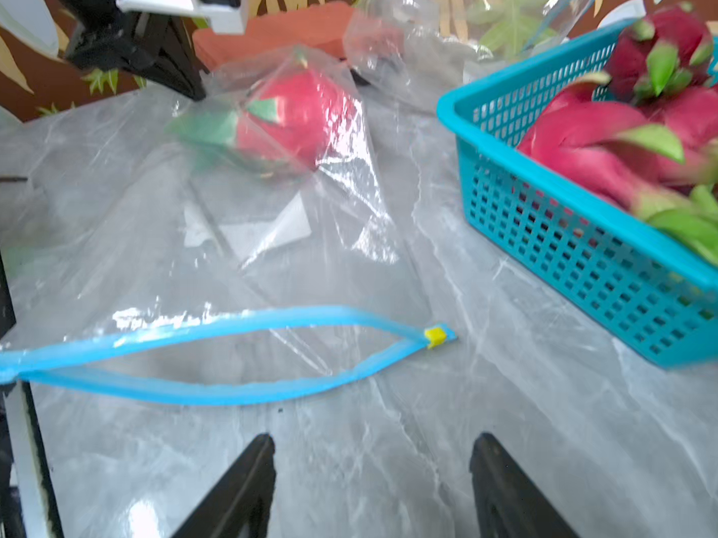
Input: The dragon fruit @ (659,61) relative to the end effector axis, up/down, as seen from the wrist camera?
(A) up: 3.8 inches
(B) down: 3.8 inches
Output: (A)
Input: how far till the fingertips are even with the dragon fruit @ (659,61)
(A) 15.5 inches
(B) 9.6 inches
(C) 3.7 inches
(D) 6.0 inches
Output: (B)
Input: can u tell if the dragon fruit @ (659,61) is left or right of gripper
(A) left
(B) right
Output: (B)
